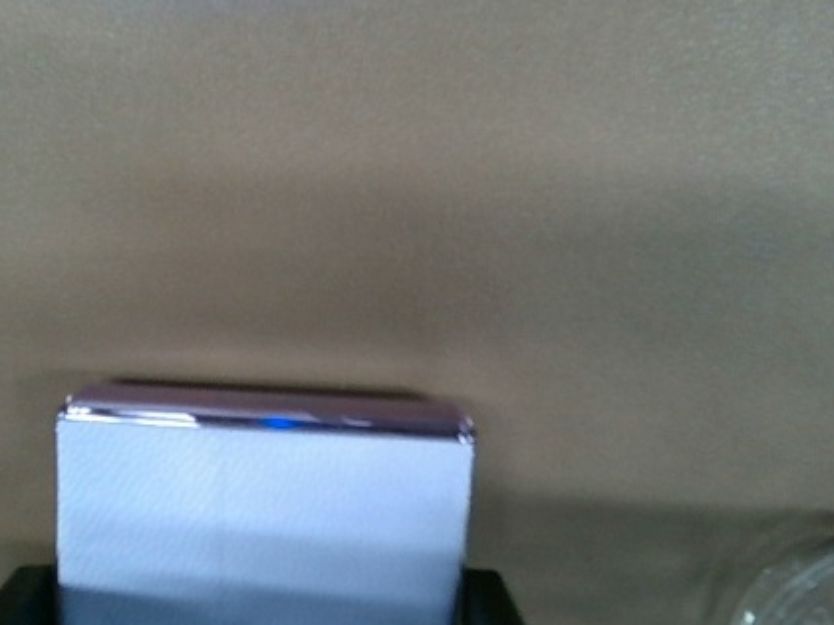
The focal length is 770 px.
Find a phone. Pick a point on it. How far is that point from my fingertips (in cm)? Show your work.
Where the fingertips would meet: at (266, 596), depth: about 16.4 cm
Phone: at (261, 542), depth: about 13.6 cm
Forward = object depth - fingertip depth = 13.6 - 16.4 = -2.8 cm
Right of the fingertips: about 0.1 cm
Down from the fingertips: about -2.0 cm
Total distance = sqrt(forward^2 + right^2 + down^2) = sqrt((-2.8)^2 + 0.1^2 + (-2.0)^2) = 3.4 cm
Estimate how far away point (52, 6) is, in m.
0.132
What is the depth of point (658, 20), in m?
0.133
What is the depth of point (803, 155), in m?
0.140
